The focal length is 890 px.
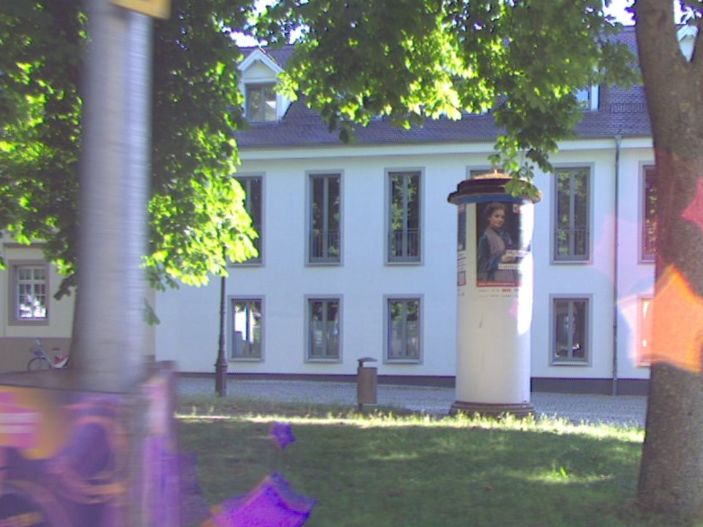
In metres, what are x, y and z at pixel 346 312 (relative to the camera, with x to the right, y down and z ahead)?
(-0.15, 1.46, 27.19)

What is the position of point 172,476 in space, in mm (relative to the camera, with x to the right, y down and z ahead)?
(-1300, 1494, 6464)

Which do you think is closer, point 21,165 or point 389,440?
point 389,440

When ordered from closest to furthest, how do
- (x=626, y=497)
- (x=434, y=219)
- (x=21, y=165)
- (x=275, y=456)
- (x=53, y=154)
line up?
(x=626, y=497) → (x=275, y=456) → (x=53, y=154) → (x=21, y=165) → (x=434, y=219)

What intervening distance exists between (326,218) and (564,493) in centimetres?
2640

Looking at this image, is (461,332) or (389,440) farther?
(461,332)

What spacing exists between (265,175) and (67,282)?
46.0 ft

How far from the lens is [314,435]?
357 inches

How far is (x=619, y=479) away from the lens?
25.1 feet

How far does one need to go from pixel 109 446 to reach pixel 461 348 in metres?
9.40

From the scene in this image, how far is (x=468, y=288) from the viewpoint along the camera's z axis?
15.8 metres

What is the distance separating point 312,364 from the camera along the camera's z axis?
89.6 ft

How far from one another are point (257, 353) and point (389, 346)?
421 cm

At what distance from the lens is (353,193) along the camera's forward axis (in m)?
27.4

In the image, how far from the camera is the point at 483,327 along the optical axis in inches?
612

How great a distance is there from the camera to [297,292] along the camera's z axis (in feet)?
90.6

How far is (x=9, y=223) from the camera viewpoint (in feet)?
54.0

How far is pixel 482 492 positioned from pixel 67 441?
349 cm

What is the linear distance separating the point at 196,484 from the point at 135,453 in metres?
1.14

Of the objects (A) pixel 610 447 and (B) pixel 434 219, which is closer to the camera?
(A) pixel 610 447

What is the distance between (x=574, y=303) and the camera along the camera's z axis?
25.7 m

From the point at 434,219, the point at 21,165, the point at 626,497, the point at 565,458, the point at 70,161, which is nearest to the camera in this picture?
the point at 626,497

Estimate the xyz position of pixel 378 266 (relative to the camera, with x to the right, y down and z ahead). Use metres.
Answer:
(0.85, 0.10, 27.07)
